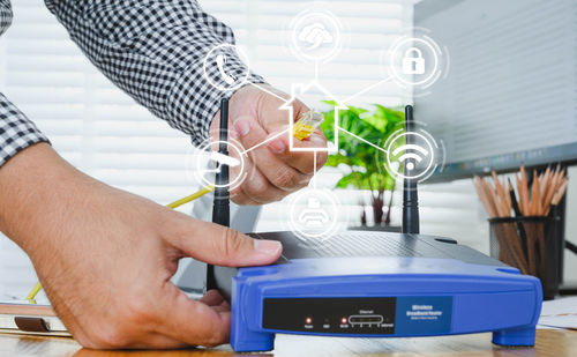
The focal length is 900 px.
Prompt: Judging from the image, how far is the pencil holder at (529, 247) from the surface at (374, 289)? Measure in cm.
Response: ~48.9 cm

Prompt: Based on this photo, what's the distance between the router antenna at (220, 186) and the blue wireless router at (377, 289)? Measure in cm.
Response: ~16.9 cm

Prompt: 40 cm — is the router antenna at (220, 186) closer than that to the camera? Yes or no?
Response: No

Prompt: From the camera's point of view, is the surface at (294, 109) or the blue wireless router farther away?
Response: The surface at (294, 109)

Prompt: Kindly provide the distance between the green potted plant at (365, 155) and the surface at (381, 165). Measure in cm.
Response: ~3.6 cm

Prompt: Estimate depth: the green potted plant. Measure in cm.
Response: ~137.6 cm

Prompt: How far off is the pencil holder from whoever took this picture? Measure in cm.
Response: ~102.3 cm

